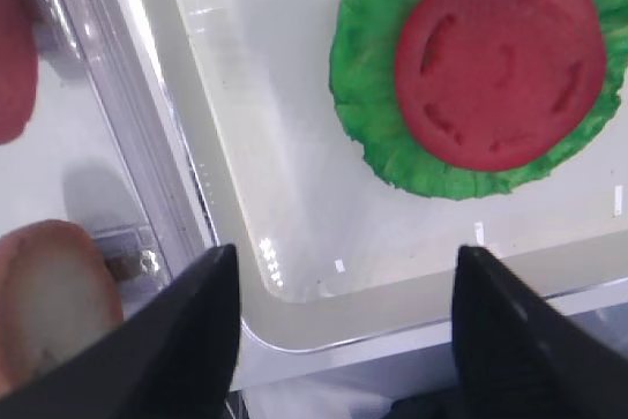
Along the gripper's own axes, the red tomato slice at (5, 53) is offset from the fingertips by 0.115 m left, 0.026 m up and 0.090 m forward.
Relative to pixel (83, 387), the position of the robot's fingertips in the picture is higher.
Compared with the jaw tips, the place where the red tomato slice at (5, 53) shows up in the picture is higher.
